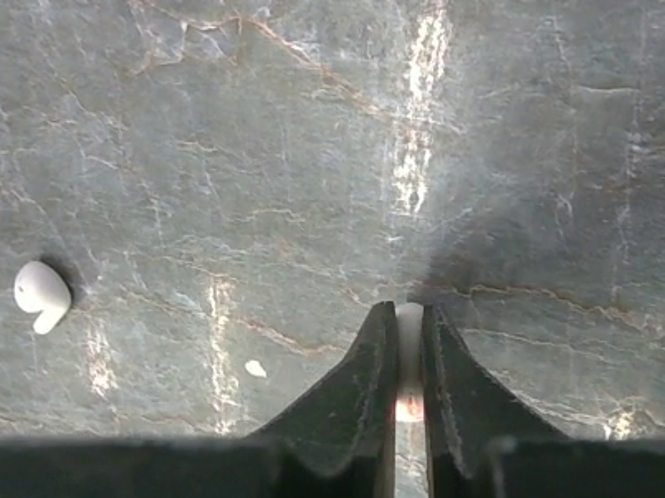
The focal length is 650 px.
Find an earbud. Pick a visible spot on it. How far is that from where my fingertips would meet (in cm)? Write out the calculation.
Where the fingertips would meet: pixel (412, 320), depth ~ 14.9 cm
Earbud: pixel (43, 293), depth ~ 20.9 cm
Ahead = object depth - fingertip depth = 20.9 - 14.9 = 6.0 cm
Right of the fingertips ~ -12.1 cm
Down from the fingertips ~ 0.0 cm
Straight-line distance = sqrt(ahead**2 + right**2 + down**2) = sqrt(6.0**2 + (-12.1)**2 + 0.0**2) = 13.5 cm
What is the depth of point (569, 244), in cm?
14.1
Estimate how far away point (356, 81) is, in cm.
14.5
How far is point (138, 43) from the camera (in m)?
0.164
